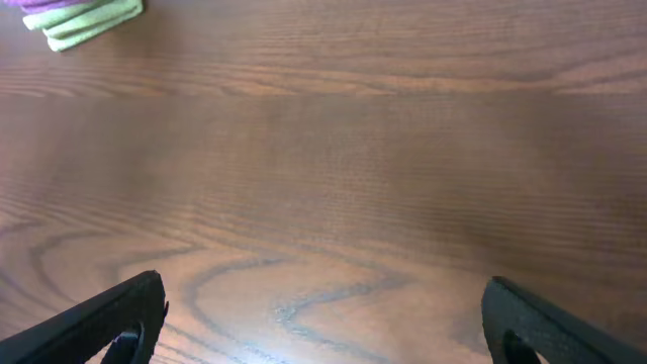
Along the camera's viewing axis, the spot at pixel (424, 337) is 0.238 meters out.
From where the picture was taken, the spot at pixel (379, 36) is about 0.369 meters away.
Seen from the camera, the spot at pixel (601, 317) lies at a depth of 0.218 meters.
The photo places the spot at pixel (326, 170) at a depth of 0.317 meters.
